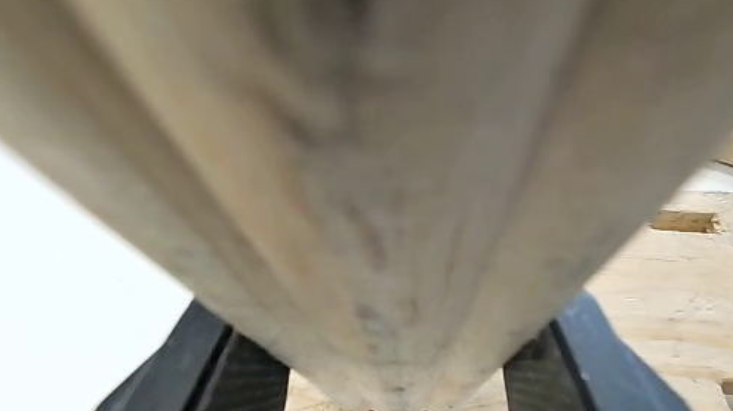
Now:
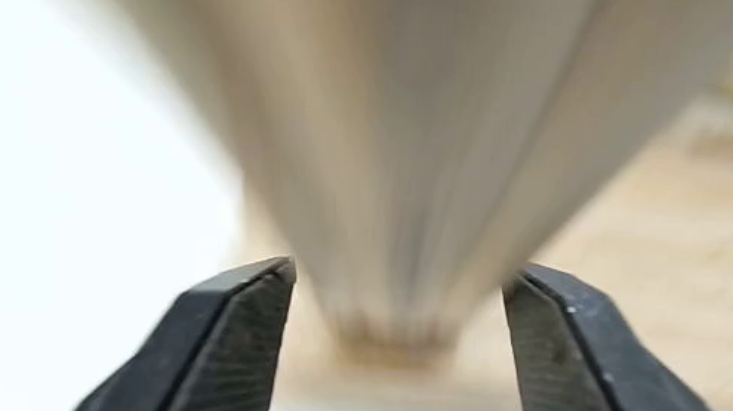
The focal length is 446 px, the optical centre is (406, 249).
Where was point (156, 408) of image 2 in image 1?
on the gripper
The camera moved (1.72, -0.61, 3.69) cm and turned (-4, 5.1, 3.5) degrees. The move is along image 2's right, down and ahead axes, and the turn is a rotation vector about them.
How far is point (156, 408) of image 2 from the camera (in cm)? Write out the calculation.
Same point in image 1: it moves with the camera, so can't triangulate
Estimated depth ~ 5.5 cm
